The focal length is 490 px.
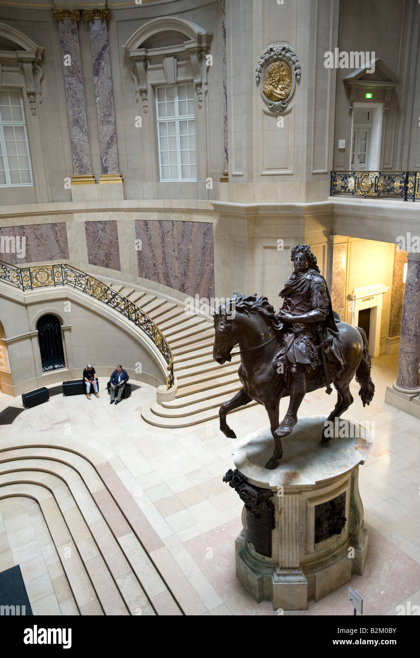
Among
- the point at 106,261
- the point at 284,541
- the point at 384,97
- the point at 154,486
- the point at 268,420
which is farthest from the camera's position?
the point at 106,261

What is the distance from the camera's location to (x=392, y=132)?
45.5ft

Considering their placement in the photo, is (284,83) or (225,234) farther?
(225,234)

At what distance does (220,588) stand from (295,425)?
7.83ft

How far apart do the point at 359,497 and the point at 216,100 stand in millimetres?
11374

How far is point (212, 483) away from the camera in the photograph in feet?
28.8

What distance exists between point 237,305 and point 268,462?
2020 mm

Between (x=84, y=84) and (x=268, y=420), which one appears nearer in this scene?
(x=268, y=420)

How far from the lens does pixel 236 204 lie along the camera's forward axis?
12.5 meters

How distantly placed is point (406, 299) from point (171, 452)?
6194mm

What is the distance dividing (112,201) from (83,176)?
1.17 metres

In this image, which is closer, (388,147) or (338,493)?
(338,493)

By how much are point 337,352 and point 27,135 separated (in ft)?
43.5

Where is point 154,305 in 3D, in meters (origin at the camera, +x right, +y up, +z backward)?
(-1.72, 0.73, -15.33)

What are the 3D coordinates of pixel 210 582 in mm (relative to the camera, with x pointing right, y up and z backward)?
(3, -3422, -6617)

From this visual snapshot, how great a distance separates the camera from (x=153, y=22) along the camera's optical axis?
13.9 m

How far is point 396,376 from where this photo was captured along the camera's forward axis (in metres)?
13.0

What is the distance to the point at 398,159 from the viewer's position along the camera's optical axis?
14133 mm

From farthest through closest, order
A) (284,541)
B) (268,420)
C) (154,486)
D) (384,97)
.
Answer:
(384,97)
(268,420)
(154,486)
(284,541)

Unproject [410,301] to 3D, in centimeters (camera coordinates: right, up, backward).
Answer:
(448, 62, -1098)

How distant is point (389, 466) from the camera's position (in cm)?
905

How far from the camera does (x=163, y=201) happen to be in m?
15.3

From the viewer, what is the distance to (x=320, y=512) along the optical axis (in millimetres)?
5992
